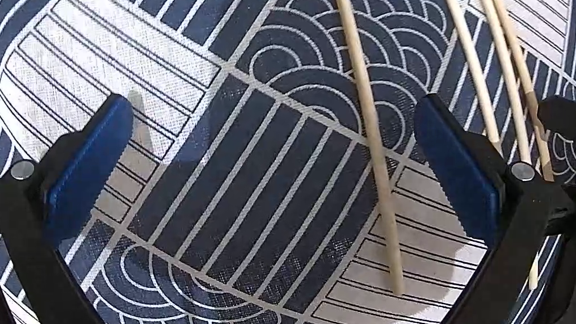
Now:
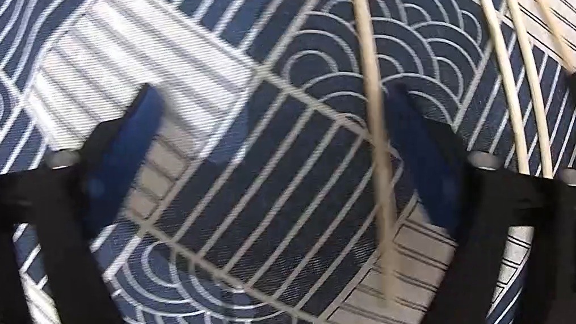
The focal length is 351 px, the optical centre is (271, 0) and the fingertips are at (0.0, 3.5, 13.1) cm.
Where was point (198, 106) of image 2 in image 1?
[165, 104]
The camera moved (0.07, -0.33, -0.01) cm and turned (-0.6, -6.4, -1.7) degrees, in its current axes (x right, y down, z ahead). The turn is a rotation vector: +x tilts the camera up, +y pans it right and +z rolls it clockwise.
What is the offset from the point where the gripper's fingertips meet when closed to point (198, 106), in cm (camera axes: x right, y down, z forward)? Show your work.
In image 1: (165, 104)
Lens distortion: too large to triangulate
Depth by eye ≈ 12.0 cm
Right of the camera ≈ -2.6 cm
Down from the camera ≈ 3.8 cm
Offset = (right, down, depth) − fingertips = (-2.6, 3.8, 12.0) − (0.0, 3.5, 13.1) = (-2.6, 0.3, -1.1) cm
Would the fingertips close on that exact spot? maybe
